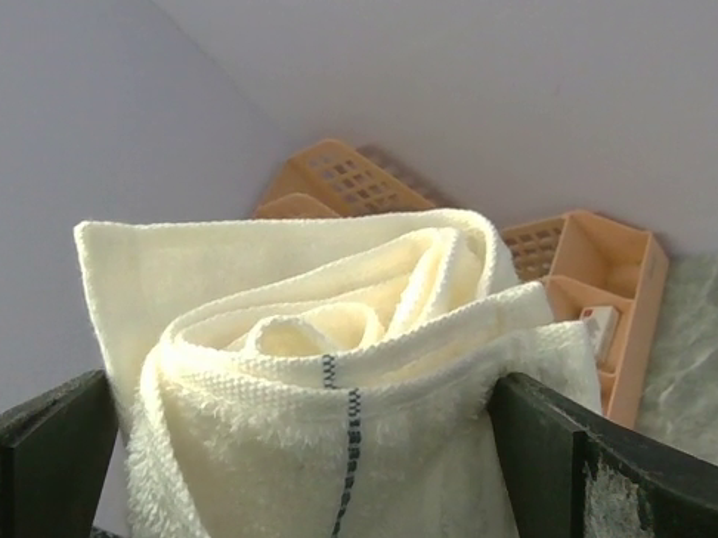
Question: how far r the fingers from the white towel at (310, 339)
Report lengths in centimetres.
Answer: 2.0 centimetres

